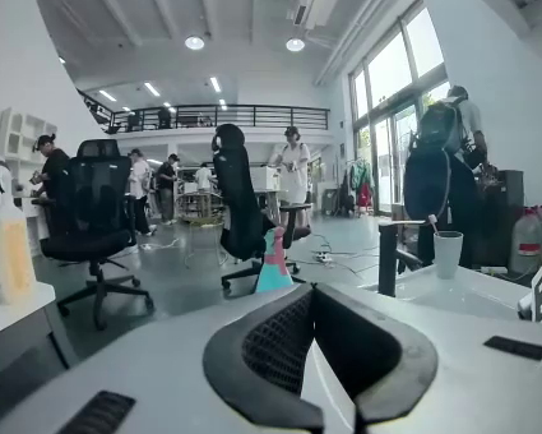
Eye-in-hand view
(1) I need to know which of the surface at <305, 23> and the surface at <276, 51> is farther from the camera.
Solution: surface at <276, 51>
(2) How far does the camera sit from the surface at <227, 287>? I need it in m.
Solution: 1.63
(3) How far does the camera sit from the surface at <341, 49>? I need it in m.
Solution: 4.09
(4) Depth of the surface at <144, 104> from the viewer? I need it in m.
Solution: 5.86
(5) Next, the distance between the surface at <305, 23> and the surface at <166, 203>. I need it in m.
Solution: 6.28
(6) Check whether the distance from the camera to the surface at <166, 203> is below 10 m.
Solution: yes
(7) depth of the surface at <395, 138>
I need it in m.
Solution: 3.60
